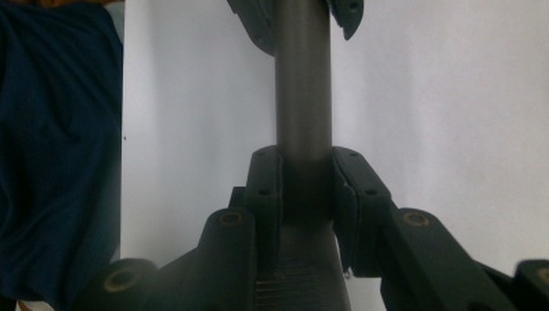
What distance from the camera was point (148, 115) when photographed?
17.9 centimetres

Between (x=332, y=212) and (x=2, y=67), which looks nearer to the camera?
(x=332, y=212)

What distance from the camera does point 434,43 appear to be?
0.473 ft

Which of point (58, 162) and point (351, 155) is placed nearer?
point (351, 155)

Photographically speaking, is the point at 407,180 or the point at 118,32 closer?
the point at 407,180

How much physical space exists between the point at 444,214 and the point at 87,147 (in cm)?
27.4

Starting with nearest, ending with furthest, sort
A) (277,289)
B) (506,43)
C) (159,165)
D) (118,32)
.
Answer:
(277,289)
(506,43)
(159,165)
(118,32)

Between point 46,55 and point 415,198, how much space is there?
31.5 cm

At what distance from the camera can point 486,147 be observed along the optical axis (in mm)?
138

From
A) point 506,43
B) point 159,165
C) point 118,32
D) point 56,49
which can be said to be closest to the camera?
point 506,43

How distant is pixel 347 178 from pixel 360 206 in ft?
0.033

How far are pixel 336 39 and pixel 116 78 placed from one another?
21.8cm

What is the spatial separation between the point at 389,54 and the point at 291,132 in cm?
9.2

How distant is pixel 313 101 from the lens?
3.30 inches

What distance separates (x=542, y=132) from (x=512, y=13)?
0.057 m

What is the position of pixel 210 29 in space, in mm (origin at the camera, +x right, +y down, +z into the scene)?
(-36, -72, 171)

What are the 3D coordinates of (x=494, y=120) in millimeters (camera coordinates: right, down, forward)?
(102, -16, 137)

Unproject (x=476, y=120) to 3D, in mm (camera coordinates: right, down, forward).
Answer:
(95, -16, 139)

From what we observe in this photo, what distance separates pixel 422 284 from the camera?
0.167ft

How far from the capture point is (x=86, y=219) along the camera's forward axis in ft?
0.882

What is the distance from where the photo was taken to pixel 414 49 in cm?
14.6

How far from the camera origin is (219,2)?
0.559 ft

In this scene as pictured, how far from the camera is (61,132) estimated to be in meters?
0.254
